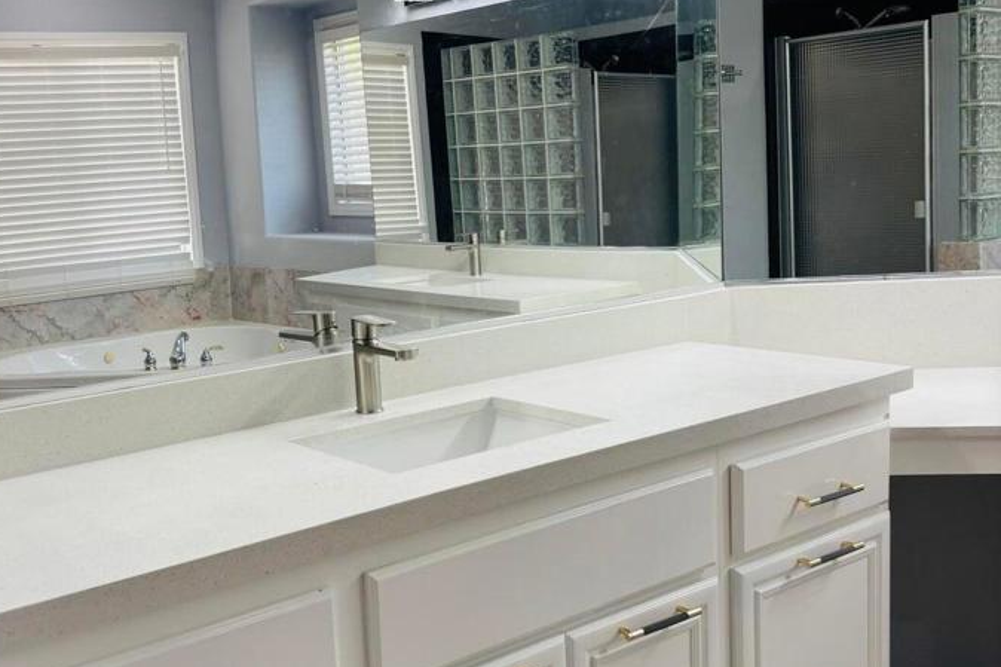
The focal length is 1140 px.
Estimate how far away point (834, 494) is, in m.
1.995
